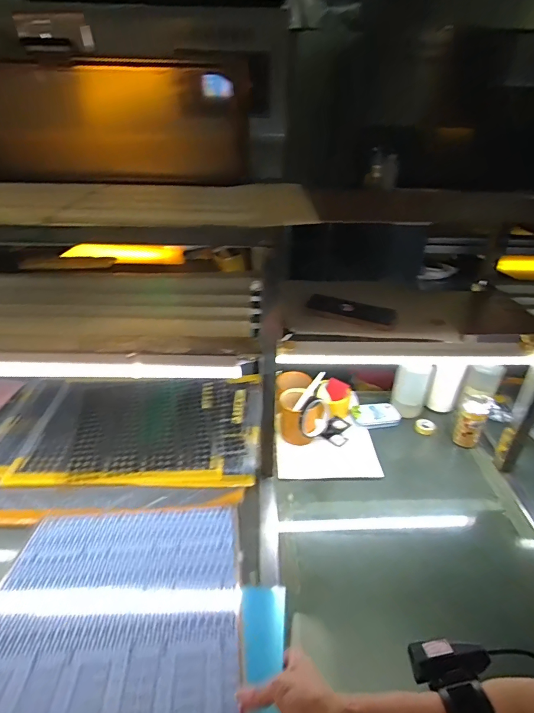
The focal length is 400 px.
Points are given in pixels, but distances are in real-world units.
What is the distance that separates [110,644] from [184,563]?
0.479 ft

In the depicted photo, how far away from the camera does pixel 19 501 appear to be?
2.518 feet

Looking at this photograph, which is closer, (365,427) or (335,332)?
(335,332)

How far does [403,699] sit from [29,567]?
20.91 inches

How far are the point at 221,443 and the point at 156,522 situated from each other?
0.263 metres

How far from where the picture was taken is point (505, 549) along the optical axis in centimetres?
69.6

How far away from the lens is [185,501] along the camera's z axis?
0.786m

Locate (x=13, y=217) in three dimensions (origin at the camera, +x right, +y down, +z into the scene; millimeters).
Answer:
(-358, -195, 566)

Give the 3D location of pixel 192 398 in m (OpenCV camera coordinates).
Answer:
(-0.199, 0.113, 1.070)

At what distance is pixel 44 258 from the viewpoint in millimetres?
2081

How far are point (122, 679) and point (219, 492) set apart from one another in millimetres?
367

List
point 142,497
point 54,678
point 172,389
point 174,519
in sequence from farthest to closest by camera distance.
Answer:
point 172,389 > point 142,497 > point 174,519 > point 54,678

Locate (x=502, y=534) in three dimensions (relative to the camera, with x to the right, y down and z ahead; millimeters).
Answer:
(424, 321, 724)

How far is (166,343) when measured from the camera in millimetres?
679

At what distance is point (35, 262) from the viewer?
2032 millimetres

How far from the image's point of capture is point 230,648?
0.480 meters

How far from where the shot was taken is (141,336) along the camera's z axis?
694 millimetres

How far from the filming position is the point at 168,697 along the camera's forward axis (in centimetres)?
43.1

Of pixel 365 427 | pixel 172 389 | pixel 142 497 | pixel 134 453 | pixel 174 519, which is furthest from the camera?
pixel 172 389

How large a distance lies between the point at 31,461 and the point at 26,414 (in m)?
0.182

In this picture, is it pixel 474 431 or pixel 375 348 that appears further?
pixel 474 431

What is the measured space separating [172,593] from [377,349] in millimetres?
627

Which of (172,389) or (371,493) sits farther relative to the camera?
(172,389)
